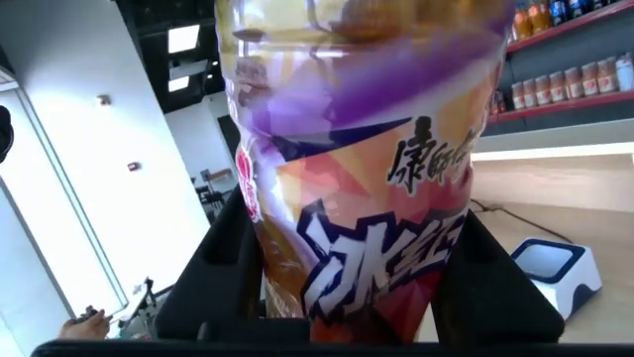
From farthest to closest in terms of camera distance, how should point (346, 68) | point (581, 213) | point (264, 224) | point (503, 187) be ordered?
point (503, 187)
point (581, 213)
point (264, 224)
point (346, 68)

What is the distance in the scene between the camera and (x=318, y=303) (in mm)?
82

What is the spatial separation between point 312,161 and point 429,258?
0.038 meters

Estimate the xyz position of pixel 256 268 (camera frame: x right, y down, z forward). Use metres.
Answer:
(-0.016, 0.023, 0.087)

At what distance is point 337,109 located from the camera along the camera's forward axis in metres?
0.060

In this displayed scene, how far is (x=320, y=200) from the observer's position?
0.068 metres

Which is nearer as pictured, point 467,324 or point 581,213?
point 467,324

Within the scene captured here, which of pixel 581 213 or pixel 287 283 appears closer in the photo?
pixel 287 283

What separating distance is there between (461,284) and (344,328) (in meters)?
0.031

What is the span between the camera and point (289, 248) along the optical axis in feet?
0.253

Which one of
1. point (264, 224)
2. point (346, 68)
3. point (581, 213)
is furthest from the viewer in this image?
point (581, 213)

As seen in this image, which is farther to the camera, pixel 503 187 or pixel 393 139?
pixel 503 187

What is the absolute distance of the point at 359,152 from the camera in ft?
0.208

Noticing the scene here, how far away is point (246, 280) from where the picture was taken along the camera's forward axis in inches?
3.09

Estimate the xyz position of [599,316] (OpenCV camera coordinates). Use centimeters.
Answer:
(35.8, 17.3, 41.8)

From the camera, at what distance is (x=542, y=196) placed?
29.98 inches

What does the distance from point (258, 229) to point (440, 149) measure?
4.7cm

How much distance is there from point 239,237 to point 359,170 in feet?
0.138

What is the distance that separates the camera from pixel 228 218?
9.4 centimetres

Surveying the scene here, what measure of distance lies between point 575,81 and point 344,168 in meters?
2.369

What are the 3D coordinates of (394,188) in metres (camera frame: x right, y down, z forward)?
(0.016, 0.002, 0.067)

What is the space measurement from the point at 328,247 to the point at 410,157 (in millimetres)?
27

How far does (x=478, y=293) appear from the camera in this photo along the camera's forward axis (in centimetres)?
7.3
